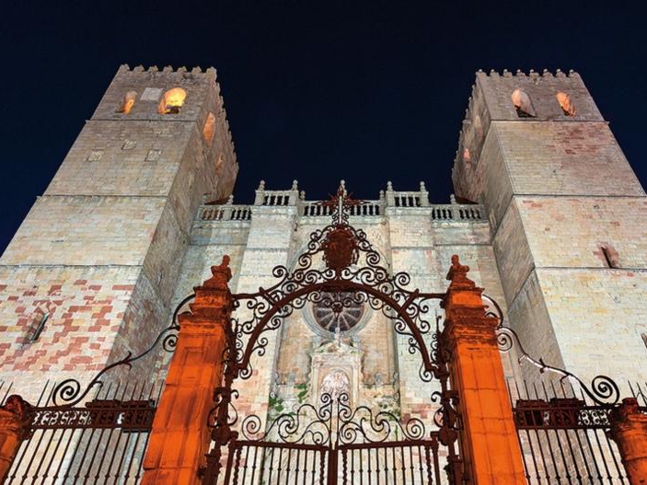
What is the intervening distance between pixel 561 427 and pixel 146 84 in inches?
711

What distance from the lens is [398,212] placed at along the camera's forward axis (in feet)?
50.2

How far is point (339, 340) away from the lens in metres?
12.6

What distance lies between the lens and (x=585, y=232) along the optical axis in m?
12.2

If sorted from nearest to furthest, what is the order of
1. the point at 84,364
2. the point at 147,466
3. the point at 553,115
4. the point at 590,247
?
the point at 147,466, the point at 84,364, the point at 590,247, the point at 553,115

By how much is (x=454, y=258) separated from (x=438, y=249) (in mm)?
9183

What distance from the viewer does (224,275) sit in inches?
241

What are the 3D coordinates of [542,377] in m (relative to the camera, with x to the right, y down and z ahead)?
(5.30, 3.28, 10.55)

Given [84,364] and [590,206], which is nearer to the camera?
[84,364]

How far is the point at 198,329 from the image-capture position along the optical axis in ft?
17.8

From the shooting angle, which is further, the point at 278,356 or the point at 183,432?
the point at 278,356

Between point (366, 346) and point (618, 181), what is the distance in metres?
9.25

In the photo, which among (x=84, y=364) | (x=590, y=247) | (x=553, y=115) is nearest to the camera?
(x=84, y=364)

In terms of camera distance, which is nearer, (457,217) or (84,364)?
(84,364)

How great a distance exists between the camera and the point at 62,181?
46.0ft

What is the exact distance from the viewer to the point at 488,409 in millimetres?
4675

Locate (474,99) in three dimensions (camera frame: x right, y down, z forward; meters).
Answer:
(6.29, -5.94, 18.26)

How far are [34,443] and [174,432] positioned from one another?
626cm

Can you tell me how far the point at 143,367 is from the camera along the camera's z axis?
39.5 feet

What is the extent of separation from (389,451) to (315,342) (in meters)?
3.59

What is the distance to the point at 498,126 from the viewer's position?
15.5m

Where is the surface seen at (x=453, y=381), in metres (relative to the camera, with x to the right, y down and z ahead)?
(1.54, 1.65, 5.21)

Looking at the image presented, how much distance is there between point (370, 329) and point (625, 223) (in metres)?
7.95
